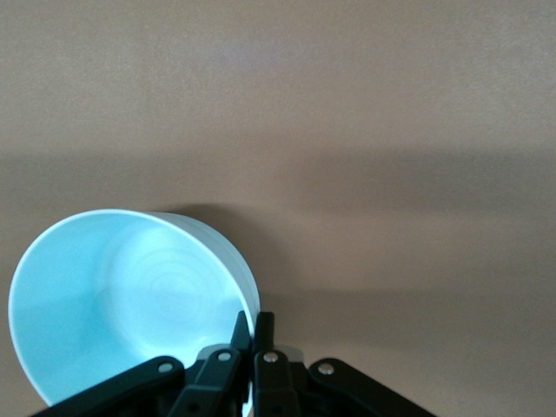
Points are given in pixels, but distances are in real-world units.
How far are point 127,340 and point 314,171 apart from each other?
5.45 inches

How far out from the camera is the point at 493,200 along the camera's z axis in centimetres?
16.6

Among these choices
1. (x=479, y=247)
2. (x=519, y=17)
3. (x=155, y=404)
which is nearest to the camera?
(x=155, y=404)

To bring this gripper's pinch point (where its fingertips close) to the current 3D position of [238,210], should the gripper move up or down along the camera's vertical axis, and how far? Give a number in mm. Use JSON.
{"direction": "up", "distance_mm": 59}

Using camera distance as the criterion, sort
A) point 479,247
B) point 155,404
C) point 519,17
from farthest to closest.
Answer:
point 479,247, point 519,17, point 155,404

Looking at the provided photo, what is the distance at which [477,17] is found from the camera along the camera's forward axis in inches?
5.79

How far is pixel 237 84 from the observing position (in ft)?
0.529

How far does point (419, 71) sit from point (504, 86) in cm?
4.0

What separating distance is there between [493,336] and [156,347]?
0.612ft

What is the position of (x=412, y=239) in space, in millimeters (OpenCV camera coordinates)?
(68, 15, 173)

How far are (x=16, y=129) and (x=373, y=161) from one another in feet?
0.606

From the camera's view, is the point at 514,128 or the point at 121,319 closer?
the point at 514,128

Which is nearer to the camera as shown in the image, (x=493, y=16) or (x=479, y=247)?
(x=493, y=16)

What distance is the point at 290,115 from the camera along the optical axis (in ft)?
0.535

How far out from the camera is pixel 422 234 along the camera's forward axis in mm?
172

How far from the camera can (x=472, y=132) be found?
0.159 m

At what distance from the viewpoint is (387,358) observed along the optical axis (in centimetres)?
19.0

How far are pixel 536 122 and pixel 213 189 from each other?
159mm

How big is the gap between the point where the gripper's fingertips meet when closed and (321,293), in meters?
0.041

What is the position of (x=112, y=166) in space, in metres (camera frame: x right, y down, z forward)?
(-0.088, -0.023, 0.175)

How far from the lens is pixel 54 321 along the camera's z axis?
0.160 metres

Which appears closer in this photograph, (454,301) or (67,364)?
(67,364)

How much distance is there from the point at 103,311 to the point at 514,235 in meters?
0.220

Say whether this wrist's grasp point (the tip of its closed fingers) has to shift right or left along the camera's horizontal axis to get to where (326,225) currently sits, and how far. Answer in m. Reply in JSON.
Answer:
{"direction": "right", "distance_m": 0.035}

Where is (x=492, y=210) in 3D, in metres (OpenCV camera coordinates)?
(0.106, 0.000, 0.167)

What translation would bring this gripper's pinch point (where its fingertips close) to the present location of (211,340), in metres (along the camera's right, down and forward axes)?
(-0.027, 0.013, 0.023)

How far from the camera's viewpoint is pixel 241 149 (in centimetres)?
16.8
